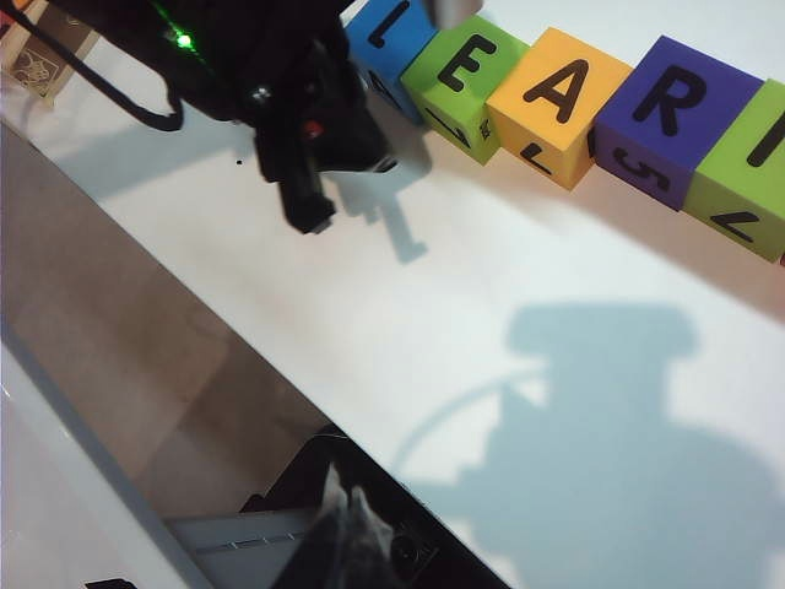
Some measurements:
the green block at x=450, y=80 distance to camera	29.4 cm.
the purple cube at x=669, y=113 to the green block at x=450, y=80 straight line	10.8 cm.
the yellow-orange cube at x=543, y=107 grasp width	5.0 cm.
